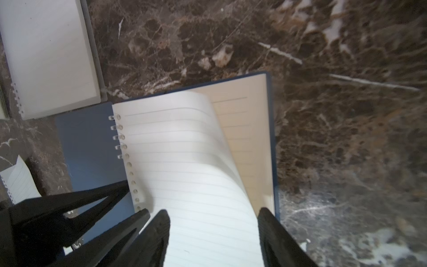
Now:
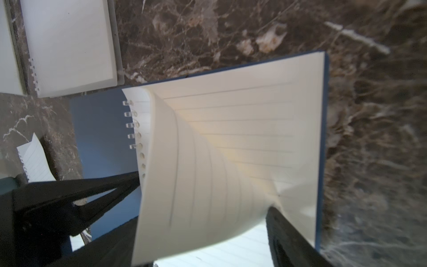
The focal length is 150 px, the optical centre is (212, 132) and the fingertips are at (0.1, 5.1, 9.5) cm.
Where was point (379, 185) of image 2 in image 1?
[311, 161]
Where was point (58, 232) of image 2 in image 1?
[53, 244]
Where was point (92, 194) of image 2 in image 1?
[83, 204]
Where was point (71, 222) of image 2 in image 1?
[65, 233]
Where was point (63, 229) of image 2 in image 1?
[57, 240]
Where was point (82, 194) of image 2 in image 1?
[73, 205]
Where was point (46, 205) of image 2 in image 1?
[41, 217]
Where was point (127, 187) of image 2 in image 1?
[116, 196]
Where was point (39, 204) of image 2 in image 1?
[35, 217]
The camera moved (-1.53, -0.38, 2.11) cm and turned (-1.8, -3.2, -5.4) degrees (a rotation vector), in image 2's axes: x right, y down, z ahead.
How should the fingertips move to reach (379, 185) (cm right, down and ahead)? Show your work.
Same point in image 1: (311, 161)
Lens distortion: small
Without the rotation = (311, 161) rotated by (1.8, 3.2, 5.4) degrees = (320, 167)
Disparity in x = 320 - 379 = -59 px
Pixels from centre = 320 - 212 = 108 px
Depth = (focal length * move right - pixels from centre * move ahead) / disparity = (150 * (-1.53) - 108 * 2.11) / (-59) = (-229.5 - 227.88) / (-59) = -457.38 / (-59) = 7.8 cm
Right of the camera ≈ 8.7 cm
Down from the camera ≈ 2.6 cm
From the fingertips = (right, down, depth) - fingertips = (8.7, 2.6, 7.8) - (0.1, 5.1, 9.5) = (8.6, -2.5, -1.7) cm
Would closing now pinch that exact spot? no
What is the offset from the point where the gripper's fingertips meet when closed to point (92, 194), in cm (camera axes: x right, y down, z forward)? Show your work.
Same point in image 1: (83, 204)
Lens distortion: small, but non-square pixels can throw off triangulation
Depth ≈ 12.6 cm
Right of the camera ≈ -10.1 cm
Down from the camera ≈ 4.9 cm
From the fingertips = (right, down, depth) - fingertips = (-10.1, 4.9, 12.6) - (0.1, 5.1, 9.5) = (-10.2, -0.2, 3.1) cm
Would closing now pinch that exact spot? no
